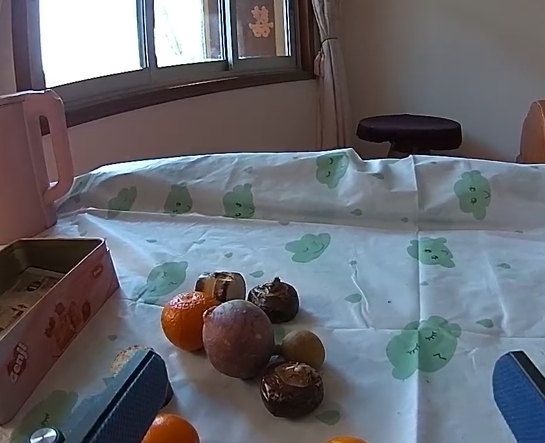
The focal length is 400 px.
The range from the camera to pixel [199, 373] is 10 inches.
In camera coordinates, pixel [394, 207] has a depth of 17 inches.
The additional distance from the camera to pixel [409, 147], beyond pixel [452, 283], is 67 inches.
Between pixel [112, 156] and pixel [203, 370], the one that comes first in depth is pixel [203, 370].
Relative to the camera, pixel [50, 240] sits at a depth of 15 inches.
